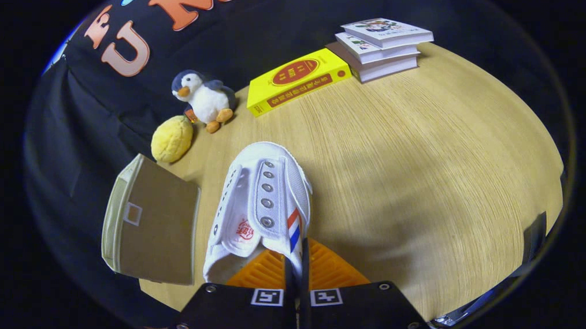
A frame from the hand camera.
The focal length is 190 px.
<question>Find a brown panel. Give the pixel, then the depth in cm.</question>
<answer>column 151, row 224, 24.2 centimetres</answer>
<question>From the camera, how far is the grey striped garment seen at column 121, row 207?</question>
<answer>I can't see the grey striped garment here.</answer>
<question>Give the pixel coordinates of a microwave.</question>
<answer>This photo doesn't show any microwave.</answer>
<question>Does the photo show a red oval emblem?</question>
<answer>Yep</answer>
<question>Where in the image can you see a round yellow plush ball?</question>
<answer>column 172, row 138</answer>
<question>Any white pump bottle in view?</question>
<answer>Nope</answer>
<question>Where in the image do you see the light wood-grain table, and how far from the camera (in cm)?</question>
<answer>column 429, row 178, 20.1 centimetres</answer>
